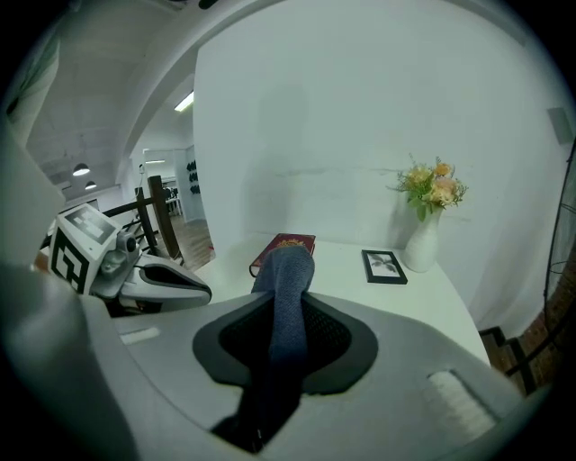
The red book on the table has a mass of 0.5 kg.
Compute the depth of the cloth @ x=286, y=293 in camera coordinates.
Relative to the camera, the cloth @ x=286, y=293 sits at a depth of 9.4 centimetres.

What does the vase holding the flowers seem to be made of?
It looks like white glazed ceramic, though it could be a similar material.

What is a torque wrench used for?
Tightening bolts to a set torque

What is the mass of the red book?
The red book has a mass of 0.5 kg.

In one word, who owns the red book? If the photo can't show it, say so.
Unknown

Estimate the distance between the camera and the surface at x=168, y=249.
Seen from the camera, the surface at x=168, y=249 lies at a depth of 151.7 centimetres.

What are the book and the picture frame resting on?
A white tabletop

